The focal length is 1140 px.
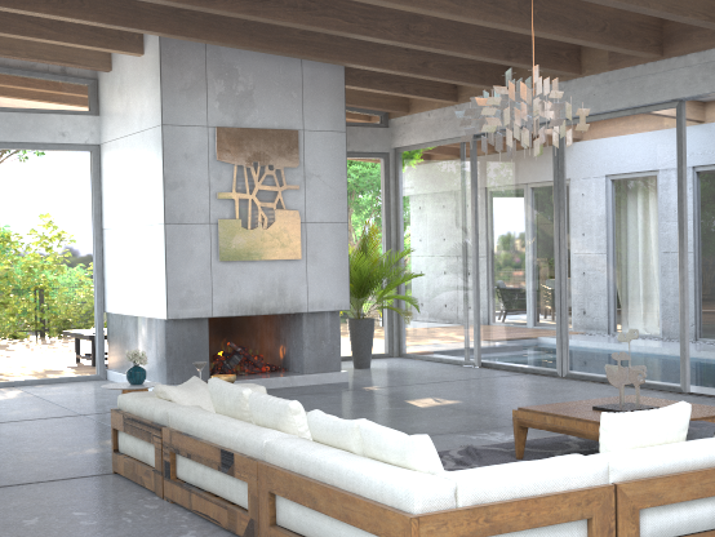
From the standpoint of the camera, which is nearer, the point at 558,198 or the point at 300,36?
the point at 300,36

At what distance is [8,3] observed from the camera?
32.8ft

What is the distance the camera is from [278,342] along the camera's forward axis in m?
12.7

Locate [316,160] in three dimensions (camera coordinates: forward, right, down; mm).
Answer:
(12119, -426, -1137)

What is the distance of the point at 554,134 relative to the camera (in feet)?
22.0

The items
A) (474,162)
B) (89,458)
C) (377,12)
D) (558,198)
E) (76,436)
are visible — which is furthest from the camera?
(474,162)

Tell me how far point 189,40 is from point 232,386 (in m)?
5.47

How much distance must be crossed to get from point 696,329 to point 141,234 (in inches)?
325

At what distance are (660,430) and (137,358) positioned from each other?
153 inches

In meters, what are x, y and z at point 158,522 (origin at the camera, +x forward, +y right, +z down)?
(6.03, -1.04, 1.33)

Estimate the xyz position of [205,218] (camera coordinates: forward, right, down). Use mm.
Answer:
(11523, -1514, -496)

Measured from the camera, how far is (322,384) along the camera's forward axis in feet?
39.9

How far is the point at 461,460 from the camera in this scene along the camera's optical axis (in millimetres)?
7382

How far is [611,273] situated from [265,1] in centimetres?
438

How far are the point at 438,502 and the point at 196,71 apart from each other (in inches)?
314

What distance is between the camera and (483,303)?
44.2 feet

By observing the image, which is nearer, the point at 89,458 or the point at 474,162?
the point at 89,458

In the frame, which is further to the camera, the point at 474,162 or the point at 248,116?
the point at 474,162

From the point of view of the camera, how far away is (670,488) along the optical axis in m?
4.79

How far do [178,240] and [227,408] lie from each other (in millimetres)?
5317

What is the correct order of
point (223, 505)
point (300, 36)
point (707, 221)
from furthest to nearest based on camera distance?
point (707, 221) > point (300, 36) > point (223, 505)

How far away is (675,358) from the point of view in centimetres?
1071

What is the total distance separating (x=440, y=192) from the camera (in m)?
14.1
